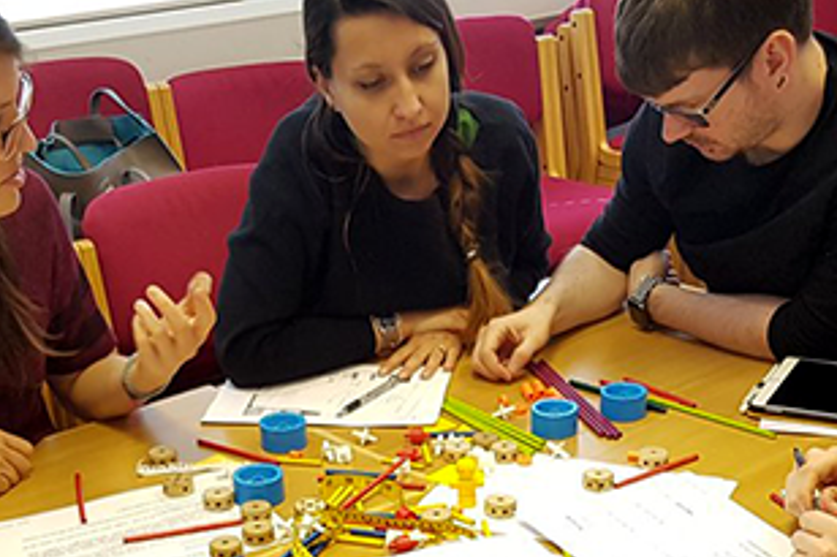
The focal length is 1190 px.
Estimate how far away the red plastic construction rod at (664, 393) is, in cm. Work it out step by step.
Edge pixels: (623, 378), (696, 407)
Physical size across the view ≈ 11.1 cm
Apparent size = √((696 - 623)² + (407 - 378)²) = 79 px
Distance from the camera = focal length × physical size / apparent size = 1190 × 11.1 / 79 = 167.2 cm
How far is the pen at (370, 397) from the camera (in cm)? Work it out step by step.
Edge pixels: (340, 415), (399, 376)
Physical size across the view ≈ 10.4 cm
Apparent size = √((399 - 340)² + (415 - 376)²) = 71 px
Distance from the camera = focal length × physical size / apparent size = 1190 × 10.4 / 71 = 174.3 cm
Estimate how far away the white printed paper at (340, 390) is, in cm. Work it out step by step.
Edge pixels: (212, 398), (446, 398)
Physical size across the view ≈ 34.2 cm
Apparent size = 446 - 212 = 234 px
Distance from the camera = focal length × physical size / apparent size = 1190 × 34.2 / 234 = 173.9 cm
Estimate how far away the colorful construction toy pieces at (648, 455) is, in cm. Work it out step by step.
Edge pixels: (627, 457), (669, 457)
Physical size across the view ≈ 5.3 cm
Apparent size = 669 - 627 = 42 px
Distance from the camera = focal length × physical size / apparent size = 1190 × 5.3 / 42 = 150.2 cm
